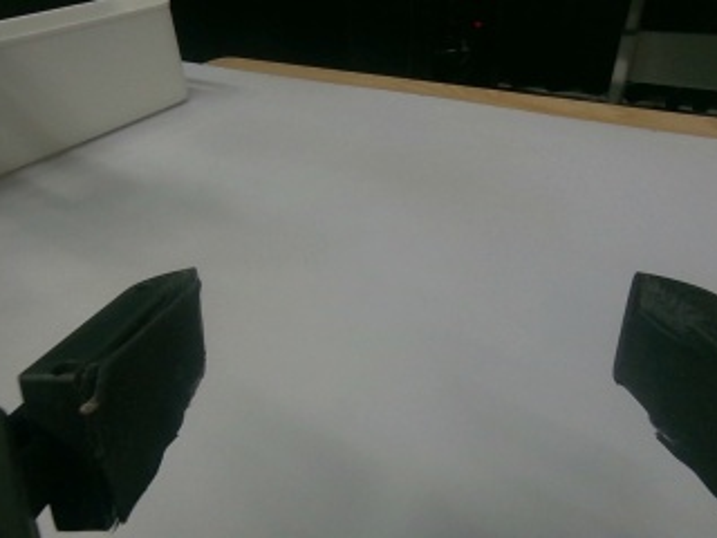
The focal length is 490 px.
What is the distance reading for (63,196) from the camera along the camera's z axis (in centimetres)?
36.1

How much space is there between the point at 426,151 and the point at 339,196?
88mm

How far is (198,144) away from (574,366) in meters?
0.346

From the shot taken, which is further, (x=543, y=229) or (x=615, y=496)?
(x=543, y=229)

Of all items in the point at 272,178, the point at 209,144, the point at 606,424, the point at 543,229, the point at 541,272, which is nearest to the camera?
the point at 606,424

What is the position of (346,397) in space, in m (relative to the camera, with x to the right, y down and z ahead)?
(-0.005, 0.052, 0.199)

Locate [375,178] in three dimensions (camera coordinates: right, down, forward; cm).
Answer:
(1.2, -6.4, 34.3)

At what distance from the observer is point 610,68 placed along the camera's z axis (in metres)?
1.534

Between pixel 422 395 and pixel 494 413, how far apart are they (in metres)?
0.028

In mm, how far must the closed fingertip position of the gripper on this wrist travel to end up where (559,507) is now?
101

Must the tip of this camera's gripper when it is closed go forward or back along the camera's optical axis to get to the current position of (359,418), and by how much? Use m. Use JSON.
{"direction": "forward", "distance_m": 0.078}

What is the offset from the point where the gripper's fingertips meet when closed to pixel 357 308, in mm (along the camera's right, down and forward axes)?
(-10, 13, 127)

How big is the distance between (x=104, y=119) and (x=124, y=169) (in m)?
0.089

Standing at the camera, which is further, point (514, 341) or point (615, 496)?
point (514, 341)

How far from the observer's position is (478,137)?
383 mm

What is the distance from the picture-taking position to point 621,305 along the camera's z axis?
8.88 inches

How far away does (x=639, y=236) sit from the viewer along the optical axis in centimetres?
26.6

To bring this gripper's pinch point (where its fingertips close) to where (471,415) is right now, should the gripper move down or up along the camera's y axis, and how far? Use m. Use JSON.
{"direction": "down", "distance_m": 0.050}

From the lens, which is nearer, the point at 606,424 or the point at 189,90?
the point at 606,424

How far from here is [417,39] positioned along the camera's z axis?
170.0cm

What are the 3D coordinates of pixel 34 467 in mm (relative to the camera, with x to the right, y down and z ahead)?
(-42, 26, 63)

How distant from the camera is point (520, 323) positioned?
22.2cm

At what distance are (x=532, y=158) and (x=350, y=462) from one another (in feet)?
0.858

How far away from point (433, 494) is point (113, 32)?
17.77 inches

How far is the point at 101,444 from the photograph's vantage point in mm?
62

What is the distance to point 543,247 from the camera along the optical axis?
0.872ft

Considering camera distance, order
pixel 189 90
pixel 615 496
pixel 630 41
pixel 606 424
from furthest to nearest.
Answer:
pixel 630 41 > pixel 189 90 > pixel 606 424 > pixel 615 496
